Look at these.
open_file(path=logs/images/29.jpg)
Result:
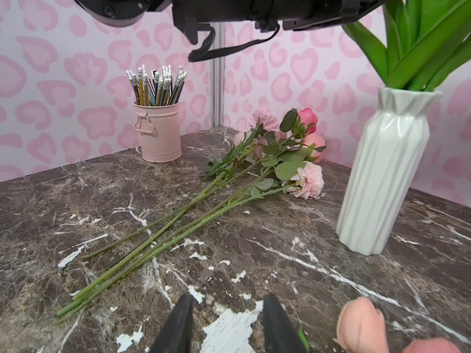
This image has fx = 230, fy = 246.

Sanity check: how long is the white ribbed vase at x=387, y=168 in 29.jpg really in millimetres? 179 millimetres
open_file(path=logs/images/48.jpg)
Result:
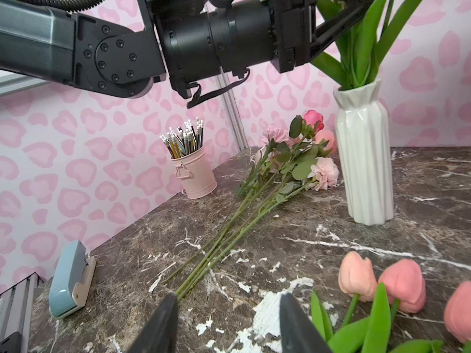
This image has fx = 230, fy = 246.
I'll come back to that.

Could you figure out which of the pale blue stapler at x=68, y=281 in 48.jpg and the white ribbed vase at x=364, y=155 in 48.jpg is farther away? the pale blue stapler
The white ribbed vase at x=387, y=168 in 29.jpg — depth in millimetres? 237 millimetres
